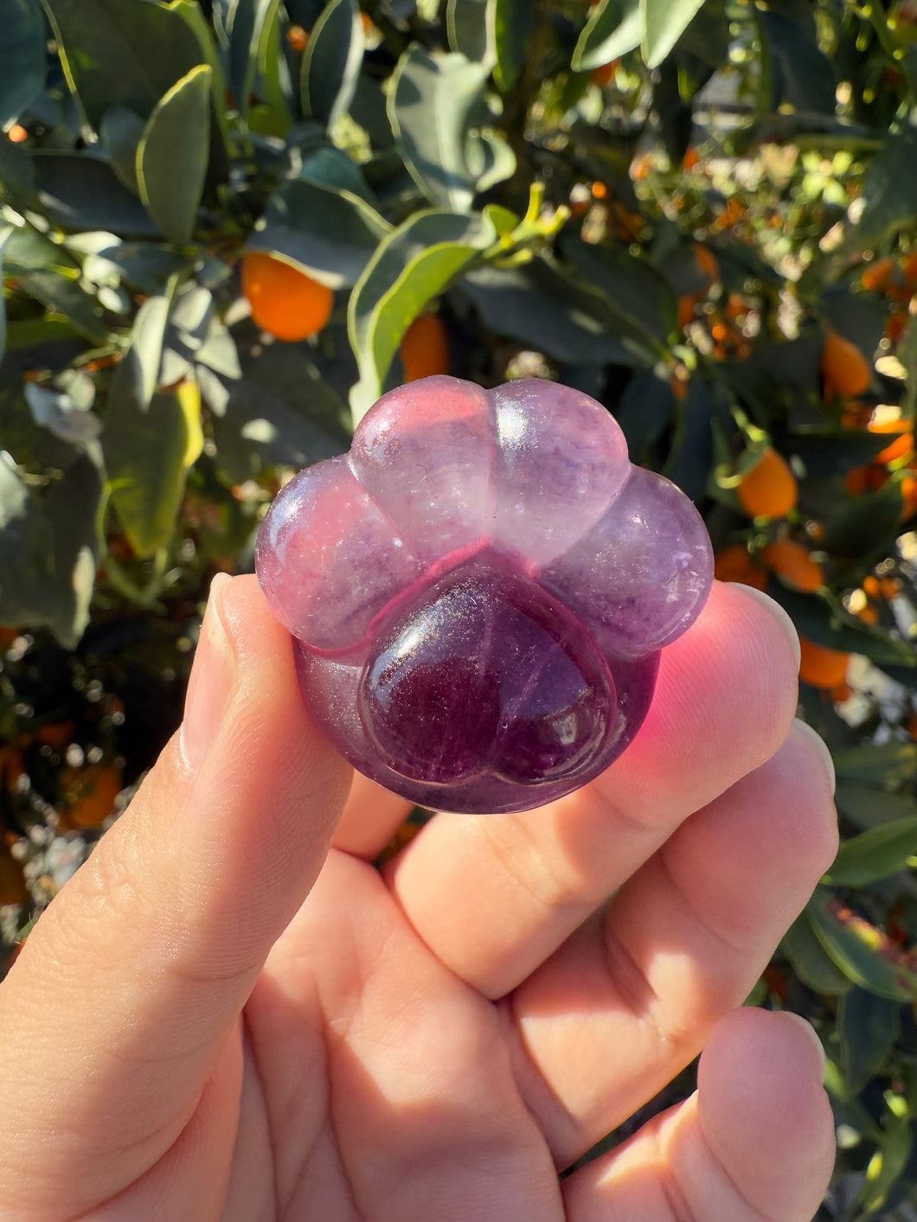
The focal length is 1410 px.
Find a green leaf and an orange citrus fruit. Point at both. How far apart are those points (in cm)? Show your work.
Green leaf: pixel (404, 290), depth ≈ 25.6 cm
Orange citrus fruit: pixel (284, 297), depth ≈ 29.5 cm
Offset across the image ≈ 2.7 cm
Depth offset = 29.5 - 25.6 = 3.9 cm
Distance = √(offset across the image² + depth offset²) = √(2.7² + 3.9²) = 4.7 cm
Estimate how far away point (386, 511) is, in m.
0.227
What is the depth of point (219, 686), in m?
0.234
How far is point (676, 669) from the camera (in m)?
0.261
